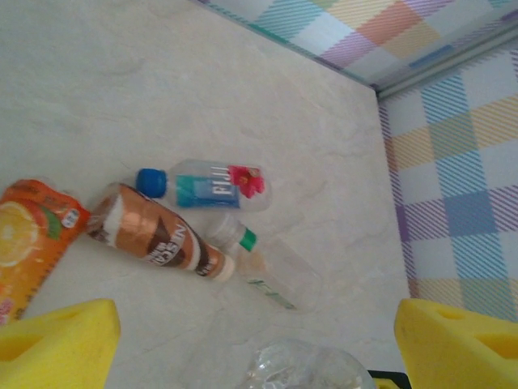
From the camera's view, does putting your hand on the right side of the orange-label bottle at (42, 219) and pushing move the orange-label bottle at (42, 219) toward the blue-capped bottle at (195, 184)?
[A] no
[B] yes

[A]

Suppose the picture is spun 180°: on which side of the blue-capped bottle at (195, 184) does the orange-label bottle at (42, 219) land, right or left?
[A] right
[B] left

[A]

